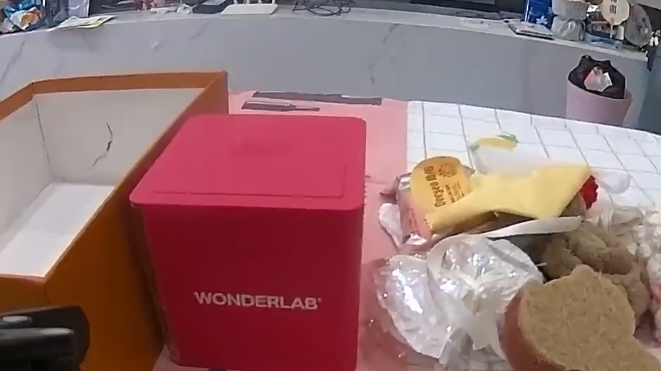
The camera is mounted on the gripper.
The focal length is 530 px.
the red cube box @ <250, 205> span (mm) = 158
